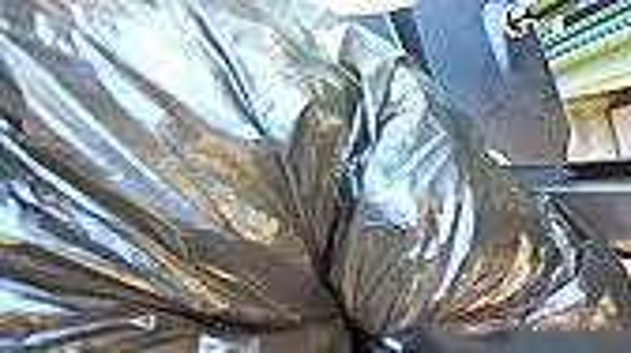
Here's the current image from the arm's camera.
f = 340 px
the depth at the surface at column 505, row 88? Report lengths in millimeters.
Looks like 541 mm.
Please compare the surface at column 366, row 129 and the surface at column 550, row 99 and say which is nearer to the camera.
The closer one is the surface at column 366, row 129.
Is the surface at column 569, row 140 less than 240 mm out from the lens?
No.
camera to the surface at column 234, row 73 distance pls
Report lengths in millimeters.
Roughly 127 mm.
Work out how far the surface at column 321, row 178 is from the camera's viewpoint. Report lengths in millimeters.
It's 123 mm away.
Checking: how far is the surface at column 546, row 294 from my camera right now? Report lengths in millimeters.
The surface at column 546, row 294 sits about 126 mm away.
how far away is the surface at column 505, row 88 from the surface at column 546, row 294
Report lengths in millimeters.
My estimate is 503 mm.
